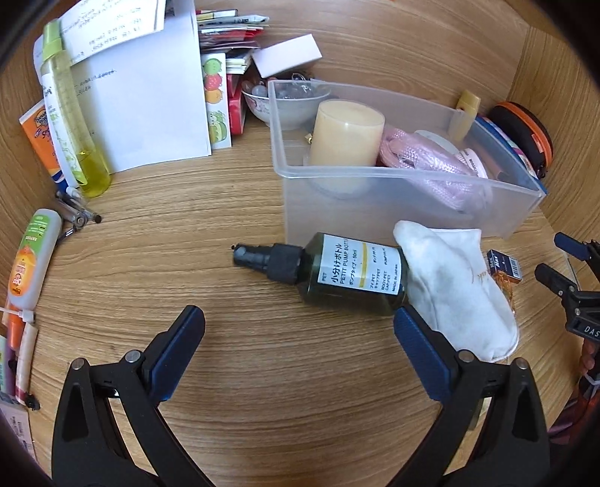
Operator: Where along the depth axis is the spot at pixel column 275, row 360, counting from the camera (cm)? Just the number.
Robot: 11.5
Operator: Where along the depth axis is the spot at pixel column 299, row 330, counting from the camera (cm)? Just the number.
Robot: 12.6
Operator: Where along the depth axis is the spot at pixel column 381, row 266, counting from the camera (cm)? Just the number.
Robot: 10.9
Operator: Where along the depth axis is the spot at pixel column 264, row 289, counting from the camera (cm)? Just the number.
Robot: 14.0
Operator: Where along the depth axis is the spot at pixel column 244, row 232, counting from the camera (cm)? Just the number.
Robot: 16.5
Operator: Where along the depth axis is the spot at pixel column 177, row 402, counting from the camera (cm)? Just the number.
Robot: 9.2
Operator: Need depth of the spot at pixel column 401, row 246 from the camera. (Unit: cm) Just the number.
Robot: 11.1
